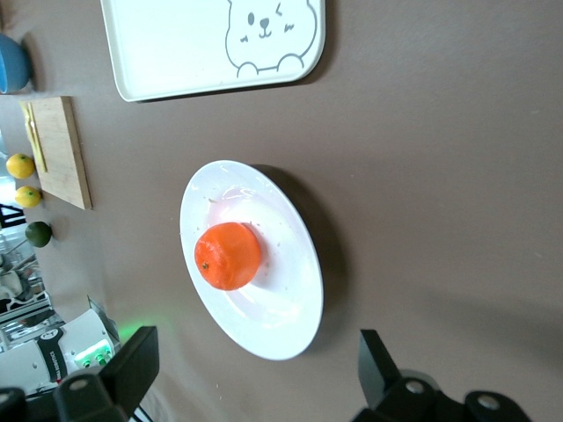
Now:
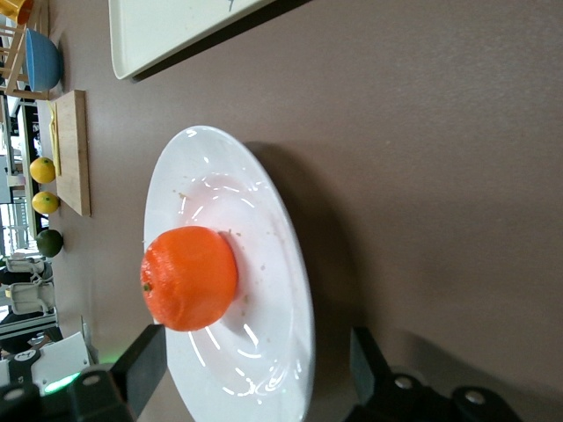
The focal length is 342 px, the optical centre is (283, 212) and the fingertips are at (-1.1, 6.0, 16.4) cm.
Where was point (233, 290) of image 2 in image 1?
[259, 260]
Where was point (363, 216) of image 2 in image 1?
[346, 219]
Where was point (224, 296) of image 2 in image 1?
[254, 265]
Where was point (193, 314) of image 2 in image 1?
[238, 278]
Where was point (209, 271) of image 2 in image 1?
[245, 251]
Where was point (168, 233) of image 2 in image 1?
[213, 229]
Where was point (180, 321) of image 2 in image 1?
[231, 284]
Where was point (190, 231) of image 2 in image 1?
[227, 227]
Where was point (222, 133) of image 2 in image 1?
[246, 166]
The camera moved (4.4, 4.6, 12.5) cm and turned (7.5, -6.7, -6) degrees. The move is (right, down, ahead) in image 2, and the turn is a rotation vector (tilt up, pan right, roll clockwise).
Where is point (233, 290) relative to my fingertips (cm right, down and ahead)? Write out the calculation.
Match in image 1: (259, 260)
Lens distortion: small
Corrected for the turn = (259, 260) rotated by (-7.5, 6.7, 6) degrees = (292, 306)
Parallax in x = 292 - 233 = 59 px
Pixels from centre = 292 - 283 = 9 px
Depth = (focal length * move right - pixels from centre * move ahead) / parallax = (342 * 4.4 - 9 * 12.5) / 59 = (1504.8 - 112.5) / 59 = 1392.3 / 59 = 23.6 cm
Right of the camera = (x - centre x) * depth / focal length = (233 - 283) * 23.6 / 342 = -3.5 cm
Down from the camera = (y - centre y) * depth / focal length = (290 - 212) * 23.6 / 342 = 5.4 cm
Offset = (right, down, depth) - fingertips = (-3.5, 5.4, 23.6) - (-1.1, 6.0, 16.4) = (-2.4, -0.6, 7.2) cm
Between the fingers? no
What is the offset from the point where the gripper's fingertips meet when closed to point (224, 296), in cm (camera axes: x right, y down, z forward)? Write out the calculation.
Match in image 1: (254, 265)
Lens distortion: small
Corrected for the turn = (254, 265) rotated by (-7.5, 6.7, 6) degrees = (286, 310)
Parallax in x = 286 - 224 = 62 px
Pixels from centre = 286 - 283 = 3 px
Depth = (focal length * move right - pixels from centre * move ahead) / parallax = (342 * 4.4 - 3 * 12.5) / 62 = (1504.8 - 37.5) / 62 = 1467.3 / 62 = 23.7 cm
Right of the camera = (x - centre x) * depth / focal length = (224 - 283) * 23.7 / 342 = -4.1 cm
Down from the camera = (y - centre y) * depth / focal length = (296 - 212) * 23.7 / 342 = 5.8 cm
Offset = (right, down, depth) - fingertips = (-4.1, 5.8, 23.7) - (-1.1, 6.0, 16.4) = (-3.0, -0.2, 7.3) cm
Between the fingers? no
